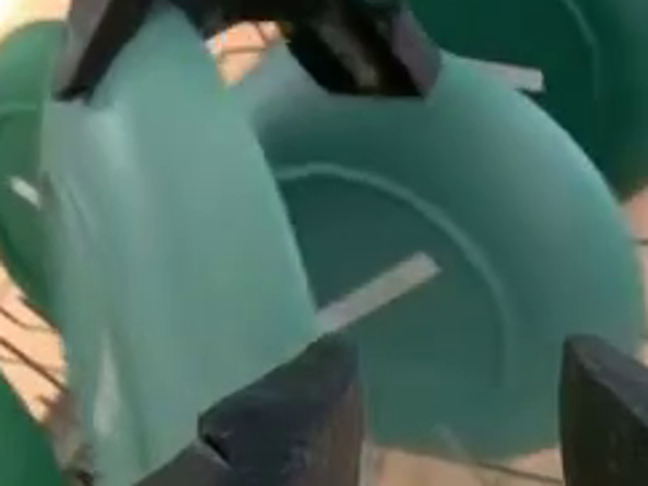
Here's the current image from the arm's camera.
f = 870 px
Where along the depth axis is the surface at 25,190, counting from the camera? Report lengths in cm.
59.6
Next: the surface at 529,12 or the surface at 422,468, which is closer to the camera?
surface at 529,12
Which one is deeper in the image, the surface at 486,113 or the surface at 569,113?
surface at 569,113
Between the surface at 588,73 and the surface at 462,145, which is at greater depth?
surface at 588,73
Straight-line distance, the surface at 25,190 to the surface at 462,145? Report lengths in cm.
37.1
